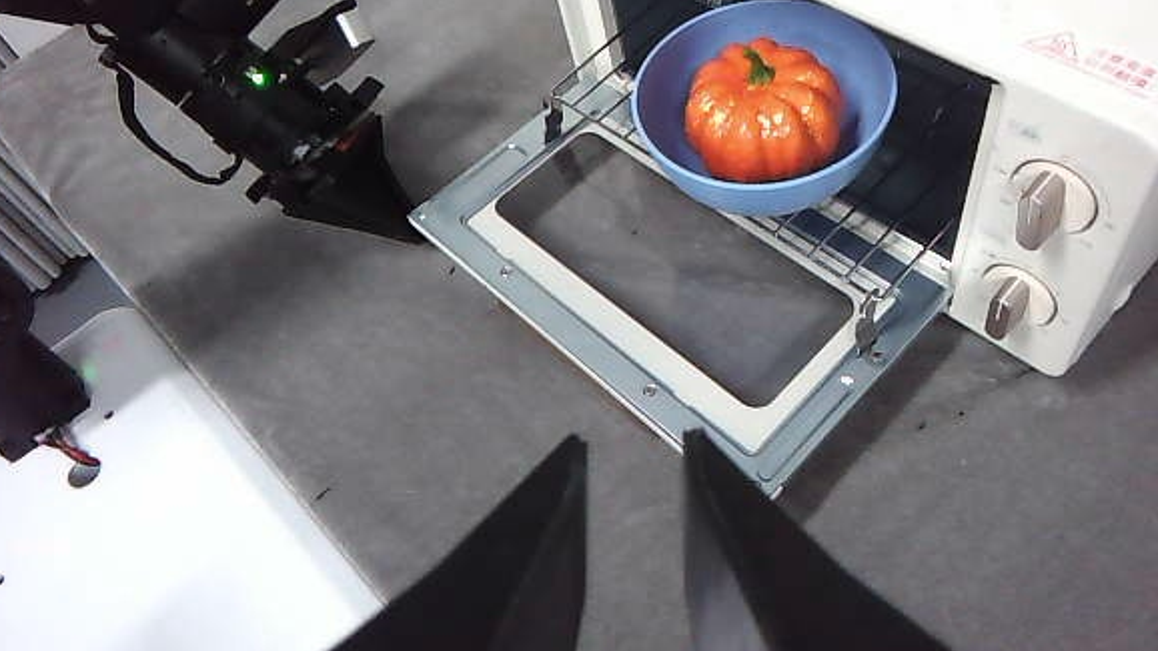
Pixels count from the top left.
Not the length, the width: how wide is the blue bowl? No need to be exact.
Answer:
I'd say 128 mm.
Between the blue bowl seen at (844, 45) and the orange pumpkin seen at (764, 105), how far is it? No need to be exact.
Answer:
Best guess: 62 mm.
